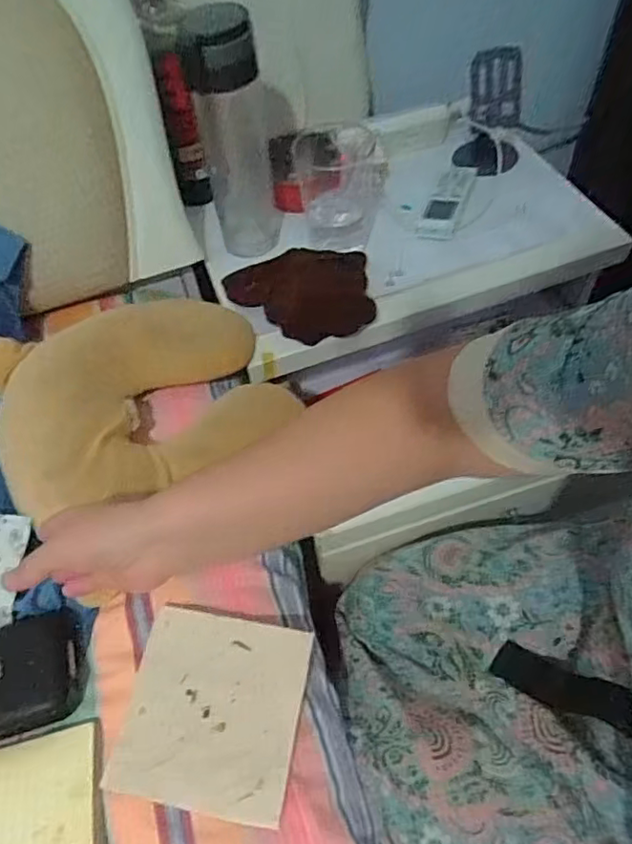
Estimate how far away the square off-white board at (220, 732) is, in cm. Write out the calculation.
Endpoints: (231, 614), (189, 812)
Real size ≈ 15.4 cm
Size in the image = sqrt((231 - 189)^2 + (812 - 614)^2) = 202 px
Focal length ≈ 590 px
Depth = focal length * real size / size in the image = 590 * 15.4 / 202 = 45.0 cm
